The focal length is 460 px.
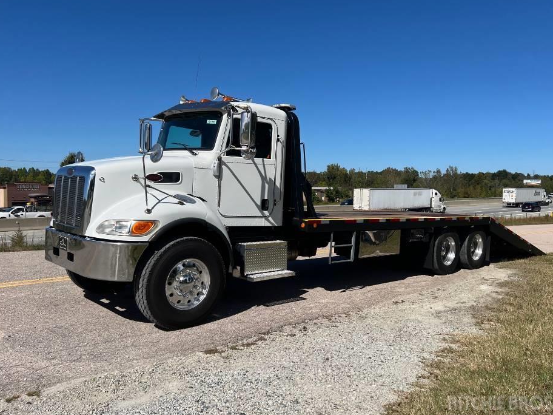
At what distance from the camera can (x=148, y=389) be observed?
147 inches

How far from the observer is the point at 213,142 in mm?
6078

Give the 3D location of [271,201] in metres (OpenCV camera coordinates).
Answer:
(-0.07, -0.09, 6.59)

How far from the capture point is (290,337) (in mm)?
5109

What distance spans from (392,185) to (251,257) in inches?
2408

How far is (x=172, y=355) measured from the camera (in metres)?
4.50

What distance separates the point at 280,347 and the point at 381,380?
1.19 metres

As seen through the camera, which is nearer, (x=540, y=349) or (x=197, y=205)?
(x=540, y=349)

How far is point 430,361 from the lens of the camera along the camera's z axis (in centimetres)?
441

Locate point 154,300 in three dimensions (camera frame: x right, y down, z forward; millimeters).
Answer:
(-1331, 1007, 5074)

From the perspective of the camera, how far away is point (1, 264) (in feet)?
30.3

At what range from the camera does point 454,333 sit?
5.36 metres

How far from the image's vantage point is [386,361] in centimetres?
442

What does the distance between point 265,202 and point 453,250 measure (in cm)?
515

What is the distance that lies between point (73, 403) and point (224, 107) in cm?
395

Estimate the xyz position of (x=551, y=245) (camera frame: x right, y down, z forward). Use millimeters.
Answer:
(9921, 1366, 16524)

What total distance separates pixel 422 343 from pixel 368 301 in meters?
2.03

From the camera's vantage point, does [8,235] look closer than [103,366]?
No

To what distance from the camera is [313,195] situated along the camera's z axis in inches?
323

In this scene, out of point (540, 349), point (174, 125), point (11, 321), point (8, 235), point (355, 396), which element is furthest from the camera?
point (8, 235)

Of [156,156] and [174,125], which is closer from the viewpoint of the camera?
[156,156]

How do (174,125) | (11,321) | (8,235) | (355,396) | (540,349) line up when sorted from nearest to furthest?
(355,396)
(540,349)
(11,321)
(174,125)
(8,235)

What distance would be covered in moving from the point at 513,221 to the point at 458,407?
32144mm
